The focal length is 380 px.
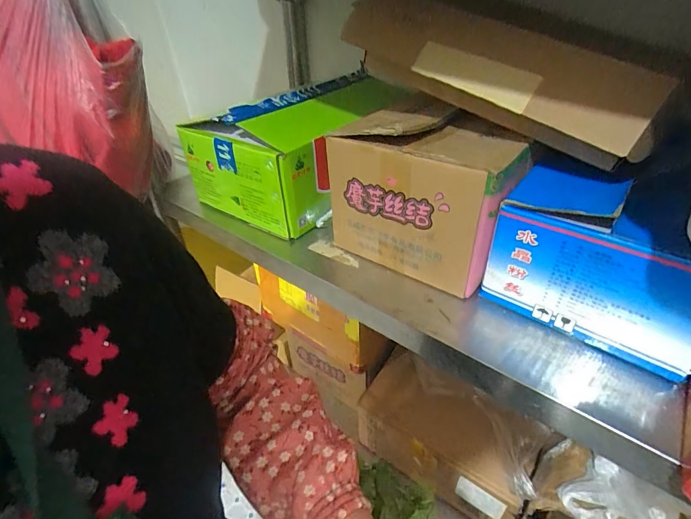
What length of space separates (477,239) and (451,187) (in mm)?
78

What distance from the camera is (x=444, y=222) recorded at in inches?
17.76

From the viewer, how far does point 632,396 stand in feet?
1.23

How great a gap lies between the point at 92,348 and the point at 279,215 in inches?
16.90

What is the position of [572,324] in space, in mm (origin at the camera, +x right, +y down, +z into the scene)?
(256, 73, 426)

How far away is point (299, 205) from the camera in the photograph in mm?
605

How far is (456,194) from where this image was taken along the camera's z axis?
41.8 centimetres

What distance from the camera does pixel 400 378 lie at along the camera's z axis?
72.6cm

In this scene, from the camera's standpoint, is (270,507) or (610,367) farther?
(610,367)

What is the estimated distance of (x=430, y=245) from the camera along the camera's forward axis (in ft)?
1.53

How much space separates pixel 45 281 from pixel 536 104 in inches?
17.60

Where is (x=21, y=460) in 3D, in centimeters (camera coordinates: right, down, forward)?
(-14.4, 8.9, 16.8)

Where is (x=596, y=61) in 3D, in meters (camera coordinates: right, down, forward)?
(0.315, -0.249, 0.475)

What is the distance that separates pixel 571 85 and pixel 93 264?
58.5cm

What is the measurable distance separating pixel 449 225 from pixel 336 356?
0.39m

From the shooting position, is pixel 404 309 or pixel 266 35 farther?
pixel 266 35

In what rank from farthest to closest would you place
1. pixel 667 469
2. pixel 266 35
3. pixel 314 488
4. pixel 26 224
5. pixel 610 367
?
pixel 266 35 > pixel 610 367 > pixel 667 469 > pixel 314 488 > pixel 26 224

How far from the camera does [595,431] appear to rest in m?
0.37

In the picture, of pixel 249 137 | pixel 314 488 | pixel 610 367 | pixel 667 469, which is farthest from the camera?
pixel 249 137

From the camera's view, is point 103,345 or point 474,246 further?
point 474,246

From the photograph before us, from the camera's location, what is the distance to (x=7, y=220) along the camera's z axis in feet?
0.59

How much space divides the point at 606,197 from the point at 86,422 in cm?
50.3

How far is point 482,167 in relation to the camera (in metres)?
0.40
